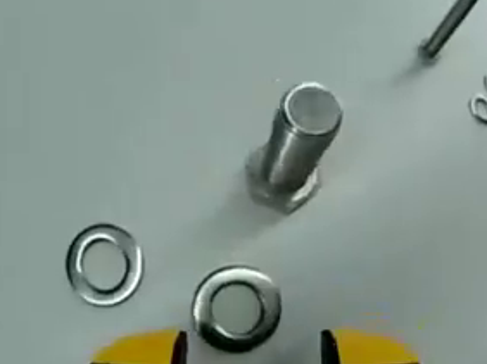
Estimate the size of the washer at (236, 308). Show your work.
Actual size ≈ 3.8 cm
Edge pixels: (192, 308), (280, 308)
Apparent size = 280 − 192 = 88 px
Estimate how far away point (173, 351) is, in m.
0.093
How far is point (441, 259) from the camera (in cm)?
16.1
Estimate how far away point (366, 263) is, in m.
0.159
